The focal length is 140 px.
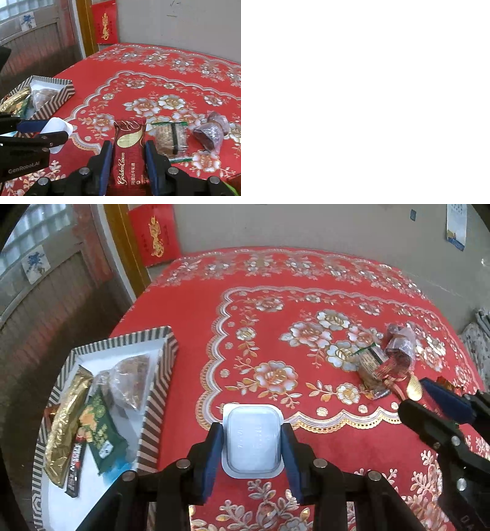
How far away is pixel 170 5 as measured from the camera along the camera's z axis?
0.50m

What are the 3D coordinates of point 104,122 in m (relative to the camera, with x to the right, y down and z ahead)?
(-0.031, 0.047, 0.263)

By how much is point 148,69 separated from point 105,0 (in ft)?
1.75

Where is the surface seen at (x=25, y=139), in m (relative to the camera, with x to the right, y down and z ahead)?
(-0.096, 0.039, 0.111)

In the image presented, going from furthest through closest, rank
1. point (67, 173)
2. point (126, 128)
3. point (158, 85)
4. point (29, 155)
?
point (158, 85)
point (67, 173)
point (126, 128)
point (29, 155)

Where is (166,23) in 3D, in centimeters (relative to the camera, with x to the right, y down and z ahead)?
(20.7, -35.3, 55.8)

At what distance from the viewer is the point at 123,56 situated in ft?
1.77

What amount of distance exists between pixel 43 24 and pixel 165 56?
23.12 inches

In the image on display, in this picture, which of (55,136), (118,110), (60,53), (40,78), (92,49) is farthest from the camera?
(92,49)

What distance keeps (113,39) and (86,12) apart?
243mm

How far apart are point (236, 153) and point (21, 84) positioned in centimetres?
60.3

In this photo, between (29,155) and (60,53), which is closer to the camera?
(29,155)

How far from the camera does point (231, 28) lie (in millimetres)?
397

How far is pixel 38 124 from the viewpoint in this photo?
0.583ft

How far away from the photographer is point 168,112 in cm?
26.6

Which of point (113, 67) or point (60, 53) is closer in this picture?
point (113, 67)

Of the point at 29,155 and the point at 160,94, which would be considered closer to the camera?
the point at 29,155

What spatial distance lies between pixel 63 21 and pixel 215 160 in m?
0.84

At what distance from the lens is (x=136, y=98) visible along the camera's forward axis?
1.024 feet

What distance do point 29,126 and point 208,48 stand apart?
2.231 feet

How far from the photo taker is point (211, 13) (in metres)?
0.42

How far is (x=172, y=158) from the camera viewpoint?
17.8 centimetres

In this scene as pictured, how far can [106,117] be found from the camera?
274 mm
